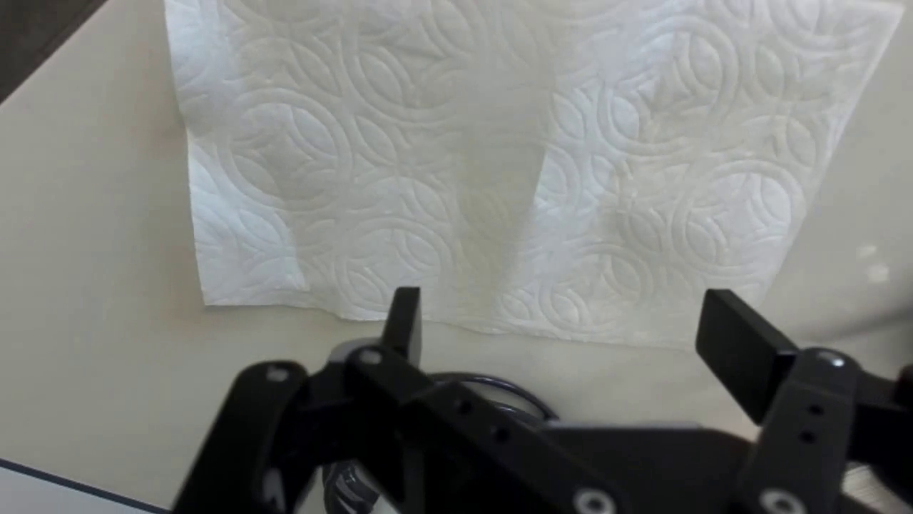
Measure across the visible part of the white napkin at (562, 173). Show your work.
Physical span ≈ 28.5 cm
Edges: (190, 173), (824, 173)
Apparent span = 824 − 190 = 634 px
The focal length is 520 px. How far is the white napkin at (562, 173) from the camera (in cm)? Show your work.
Distance = focal length × physical span / apparent span = 520 × 28.5 / 634 = 23.4 cm
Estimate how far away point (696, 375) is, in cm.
30.3
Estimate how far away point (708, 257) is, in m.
0.26
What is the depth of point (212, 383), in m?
0.31
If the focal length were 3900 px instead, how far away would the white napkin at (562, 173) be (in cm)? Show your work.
Distance = focal length × physical span / apparent span = 3900 × 28.5 / 634 = 175.3 cm
